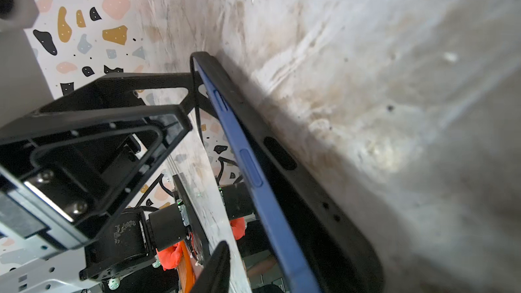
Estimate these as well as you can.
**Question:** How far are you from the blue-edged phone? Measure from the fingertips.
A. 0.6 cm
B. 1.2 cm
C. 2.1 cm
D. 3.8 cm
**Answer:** D

